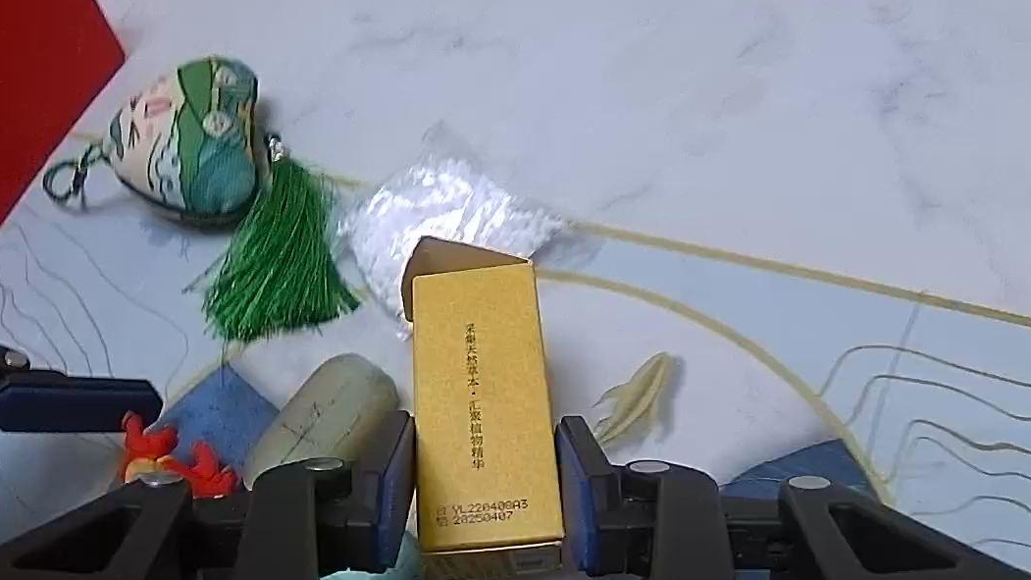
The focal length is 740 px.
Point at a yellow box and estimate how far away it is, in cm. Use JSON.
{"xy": [489, 510], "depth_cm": 12.6}
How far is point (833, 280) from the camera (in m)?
0.211
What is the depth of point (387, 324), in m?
0.230
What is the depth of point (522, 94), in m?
0.287
